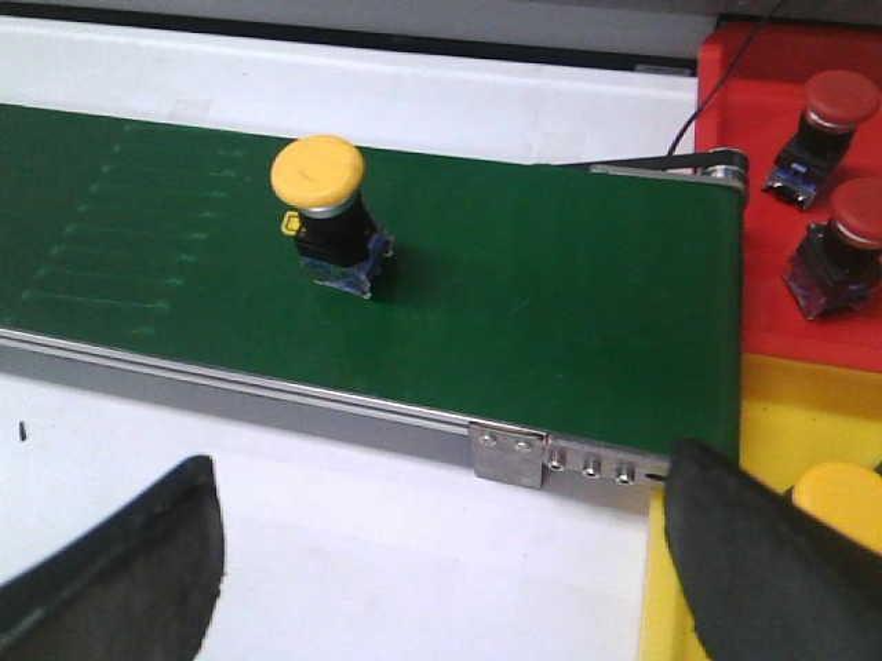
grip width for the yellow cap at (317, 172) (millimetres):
38
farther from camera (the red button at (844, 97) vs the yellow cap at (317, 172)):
red button
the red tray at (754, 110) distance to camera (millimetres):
461
